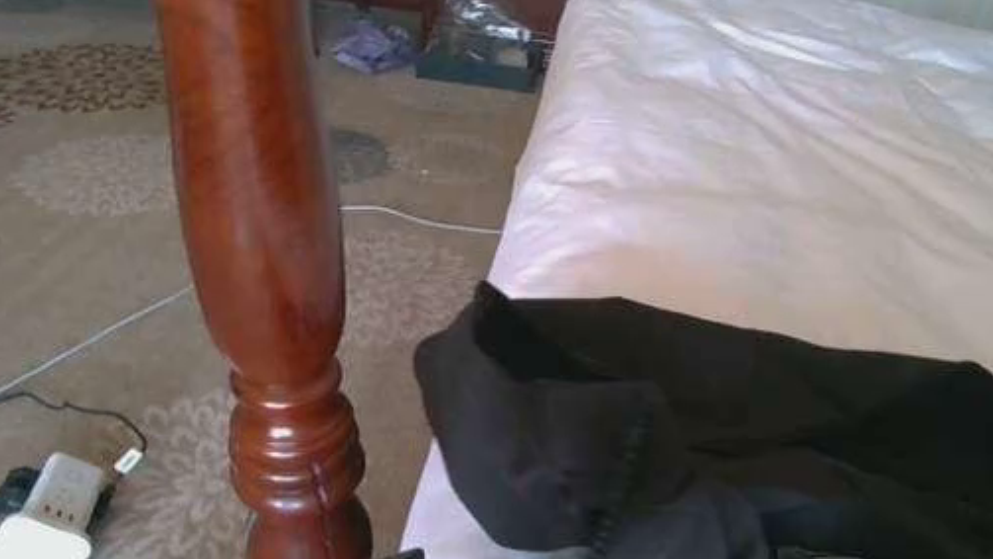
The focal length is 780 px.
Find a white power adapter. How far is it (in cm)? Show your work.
Position in the image: (44, 518)
Edge pixels: (20, 506), (89, 552)
Size in pixels = sqrt((89 - 20)**2 + (552 - 506)**2) = 83 px
Physical size ~ 9.9 cm
Depth = focal length * physical size / size in pixels = 780 * 9.9 / 83 = 93.0 cm
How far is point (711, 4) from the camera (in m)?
1.254
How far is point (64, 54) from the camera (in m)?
2.381
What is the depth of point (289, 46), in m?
0.420
